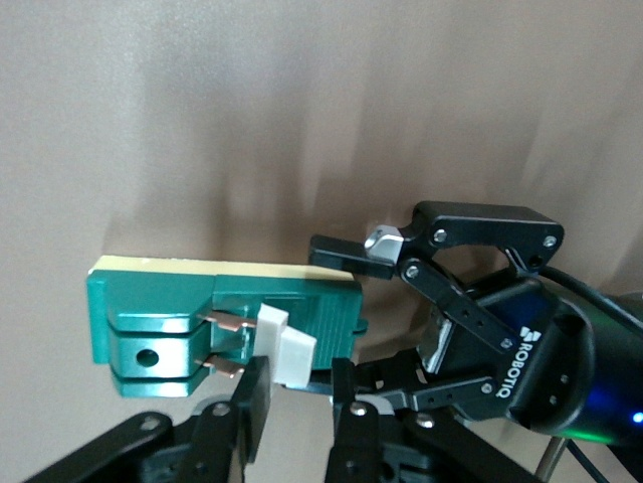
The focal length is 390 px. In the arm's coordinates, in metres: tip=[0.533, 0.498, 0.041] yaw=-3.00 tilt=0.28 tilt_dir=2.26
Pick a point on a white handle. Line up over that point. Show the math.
White handle: pixel (286, 347)
Spot straight below the gripper: (298, 384)
Error right in the picture ~ -0.004 m
Error up in the picture ~ 0.023 m
Picture right, in the arm's axes = (cos(yaw), sin(yaw)) = (cos(-3.00), sin(-3.00)) = (-0.990, -0.141)
Picture up, in the arm's axes = (-sin(yaw), cos(yaw)) = (0.141, -0.990)
Move = error right * picture right + error up * picture up = -0.004 * (-0.990, -0.141) + 0.023 * (0.141, -0.990) = (0.007, -0.022) m
New position = tip + move = (0.533, 0.498) + (0.007, -0.022) = (0.540, 0.476) m
Length of the move = sqrt(0.007**2 + (-0.022)**2) = 0.023 m
Lined up before the move (within 0.02 m)? 0.023 >= 0.02, so no
